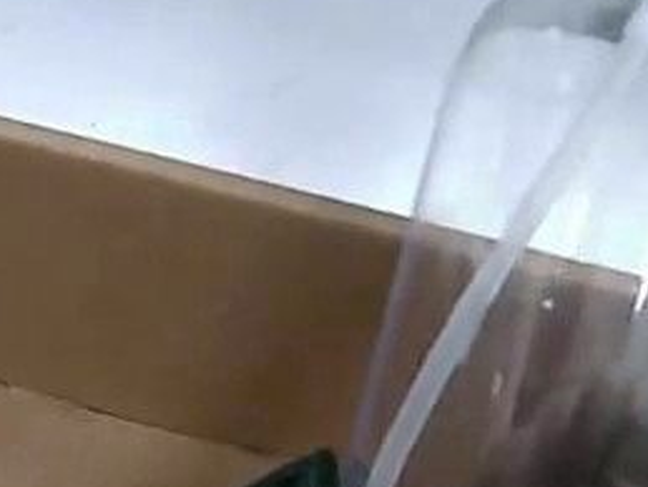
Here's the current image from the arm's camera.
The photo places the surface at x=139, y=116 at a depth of 264mm.
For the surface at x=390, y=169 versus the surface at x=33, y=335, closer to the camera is the surface at x=33, y=335.
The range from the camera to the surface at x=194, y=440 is 205mm.
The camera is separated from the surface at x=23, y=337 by 200mm.
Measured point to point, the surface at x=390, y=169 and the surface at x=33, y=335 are 94mm apart.
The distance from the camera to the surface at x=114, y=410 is 207mm.
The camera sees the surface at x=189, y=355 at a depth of 192mm.
